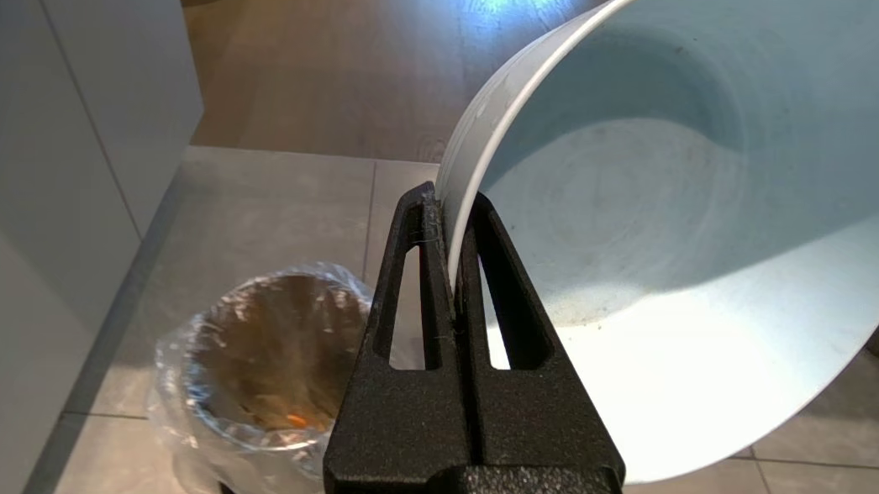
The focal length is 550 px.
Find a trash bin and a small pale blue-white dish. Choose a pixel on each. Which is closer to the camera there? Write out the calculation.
Trash bin: pixel (255, 362), depth ≈ 60.3 cm
Small pale blue-white dish: pixel (692, 144), depth ≈ 19.6 cm
Depths: 19.6 < 60.3
Closer: small pale blue-white dish
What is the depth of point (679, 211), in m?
0.21
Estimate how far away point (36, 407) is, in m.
0.61
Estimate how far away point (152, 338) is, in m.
0.86
